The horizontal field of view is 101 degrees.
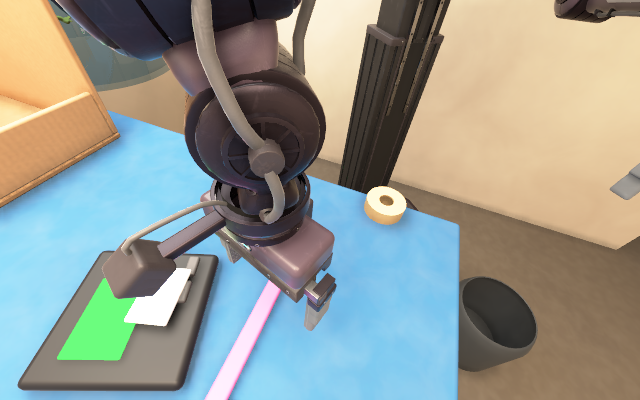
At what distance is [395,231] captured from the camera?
17.88 inches

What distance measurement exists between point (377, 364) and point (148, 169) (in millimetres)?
505

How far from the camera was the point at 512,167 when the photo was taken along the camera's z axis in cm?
135.1

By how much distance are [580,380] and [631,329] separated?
41.7 centimetres

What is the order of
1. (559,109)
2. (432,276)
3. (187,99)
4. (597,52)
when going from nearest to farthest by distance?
(187,99)
(432,276)
(597,52)
(559,109)

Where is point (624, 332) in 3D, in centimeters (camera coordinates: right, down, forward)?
(130.1, 56.6, 113.4)

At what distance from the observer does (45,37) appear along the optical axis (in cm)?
42.9

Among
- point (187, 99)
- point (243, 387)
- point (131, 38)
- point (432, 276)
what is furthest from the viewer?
point (432, 276)

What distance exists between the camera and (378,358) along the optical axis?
319 millimetres

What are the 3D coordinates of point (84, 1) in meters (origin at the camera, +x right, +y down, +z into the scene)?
(-0.064, -0.054, 0.072)

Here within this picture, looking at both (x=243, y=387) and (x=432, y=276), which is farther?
(x=432, y=276)

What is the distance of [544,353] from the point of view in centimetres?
104.7

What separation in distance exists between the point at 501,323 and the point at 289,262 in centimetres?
119.0

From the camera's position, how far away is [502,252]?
1.37 meters

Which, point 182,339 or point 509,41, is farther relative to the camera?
point 509,41

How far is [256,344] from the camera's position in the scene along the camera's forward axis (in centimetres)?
31.8

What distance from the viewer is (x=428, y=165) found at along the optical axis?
4.968ft

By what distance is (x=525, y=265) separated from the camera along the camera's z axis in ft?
4.34

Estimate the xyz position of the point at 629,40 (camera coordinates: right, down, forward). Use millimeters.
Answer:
(1070, -551, 917)

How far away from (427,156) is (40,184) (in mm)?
1503

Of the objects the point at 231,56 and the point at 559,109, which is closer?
the point at 231,56

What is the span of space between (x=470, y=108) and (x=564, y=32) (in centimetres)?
37.8
